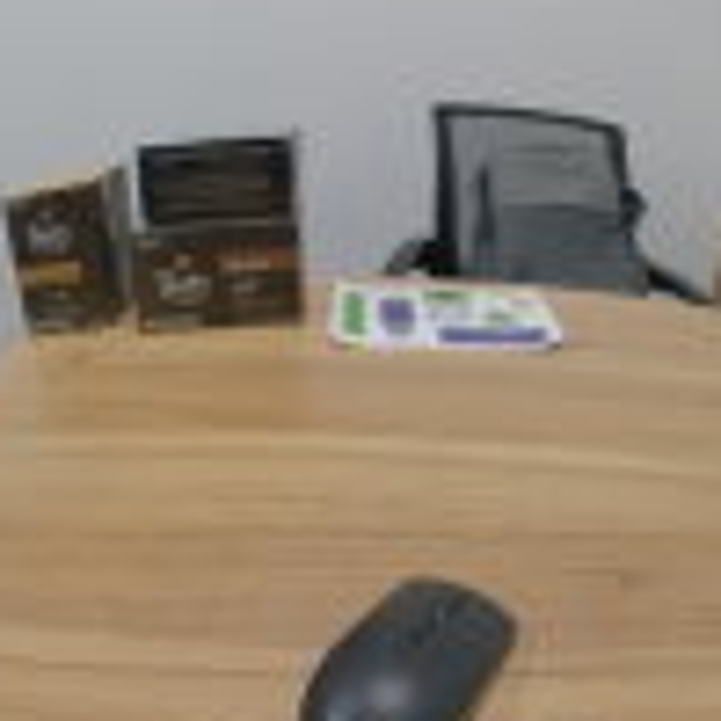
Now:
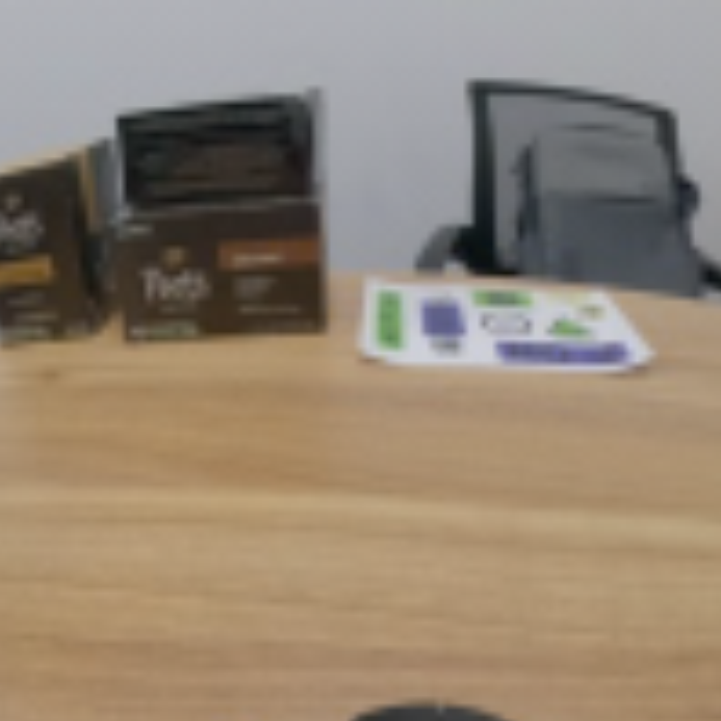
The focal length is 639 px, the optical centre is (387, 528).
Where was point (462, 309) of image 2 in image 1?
[413, 304]
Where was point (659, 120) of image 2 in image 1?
[608, 136]
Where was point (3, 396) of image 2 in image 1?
[39, 373]
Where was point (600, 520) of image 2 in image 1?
[510, 449]
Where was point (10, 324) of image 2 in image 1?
[41, 316]
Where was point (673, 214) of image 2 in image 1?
[620, 223]
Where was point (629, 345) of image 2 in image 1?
[548, 329]
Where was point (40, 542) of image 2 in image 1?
[85, 471]
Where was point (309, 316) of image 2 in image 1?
[289, 310]
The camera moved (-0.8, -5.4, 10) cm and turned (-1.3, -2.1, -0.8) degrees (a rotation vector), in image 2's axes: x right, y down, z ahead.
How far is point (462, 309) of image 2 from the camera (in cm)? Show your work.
Match in image 1: (413, 304)
Lens distortion: too large to triangulate
Estimated depth ≈ 45.8 cm
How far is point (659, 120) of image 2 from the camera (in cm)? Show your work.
Match in image 1: (608, 136)
Lens distortion: too large to triangulate
Estimated depth ≈ 97.3 cm
